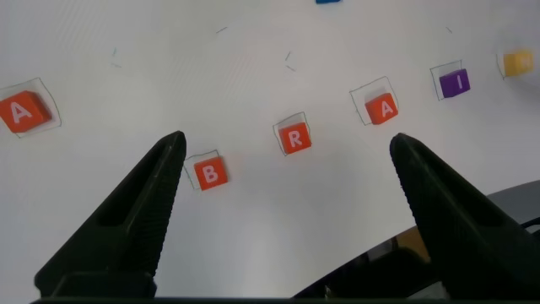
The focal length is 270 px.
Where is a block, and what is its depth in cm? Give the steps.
Location: (23, 109)
Edges: (15, 95), (31, 128)
Span in pixels = sqrt((31 - 15)**2 + (128 - 95)**2) = 37 px
Physical span ~ 3.2 cm
Distance from the camera = focal length * physical span / span in pixels = 270 * 3.2 / 37 = 23.4 cm
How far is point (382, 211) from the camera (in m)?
0.362
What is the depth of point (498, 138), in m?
0.395
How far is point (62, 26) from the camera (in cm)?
26.4
